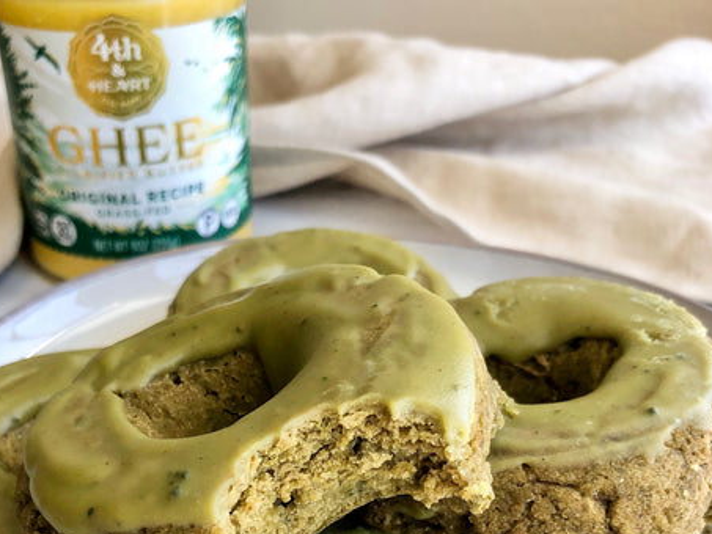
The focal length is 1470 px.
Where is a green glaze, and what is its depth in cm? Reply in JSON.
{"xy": [302, 369], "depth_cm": 24.6}
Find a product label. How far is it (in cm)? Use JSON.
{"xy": [129, 132], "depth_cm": 34.1}
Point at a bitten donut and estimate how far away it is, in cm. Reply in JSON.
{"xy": [249, 459], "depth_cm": 23.4}
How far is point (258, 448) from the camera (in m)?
0.234
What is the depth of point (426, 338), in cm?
24.5
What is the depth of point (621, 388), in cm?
25.8
